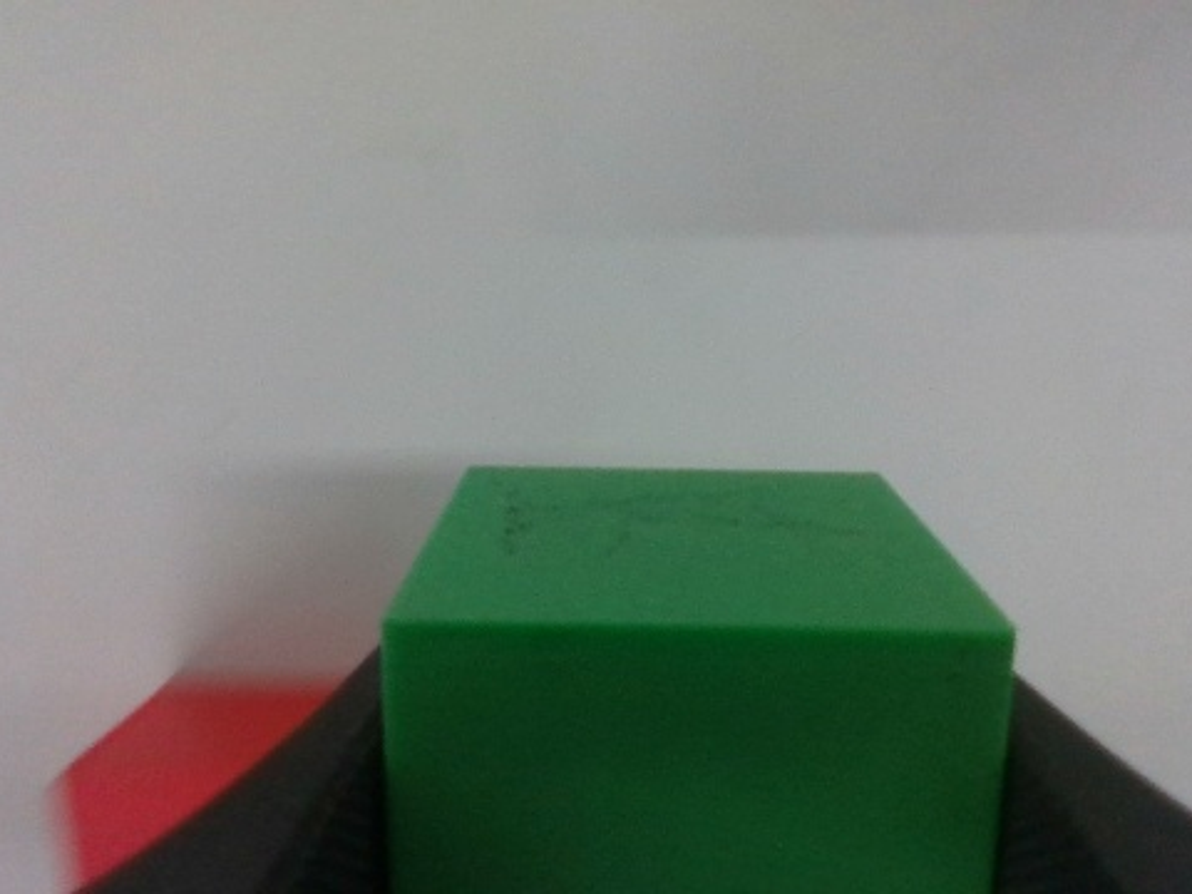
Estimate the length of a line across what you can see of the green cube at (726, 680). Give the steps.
Real size ≈ 5.4 cm
Edges: (386, 680), (1009, 680)
Size in pixels = 1009 - 386 = 623 px
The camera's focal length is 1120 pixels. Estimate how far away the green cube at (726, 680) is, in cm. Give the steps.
Depth = focal length * real size / size in pixels = 1120 * 5.4 / 623 = 9.7 cm
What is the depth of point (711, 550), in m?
0.112
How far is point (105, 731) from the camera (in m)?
0.230
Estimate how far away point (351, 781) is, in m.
0.090
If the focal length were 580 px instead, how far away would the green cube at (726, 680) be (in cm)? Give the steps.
Depth = focal length * real size / size in pixels = 580 * 5.4 / 623 = 5.0 cm
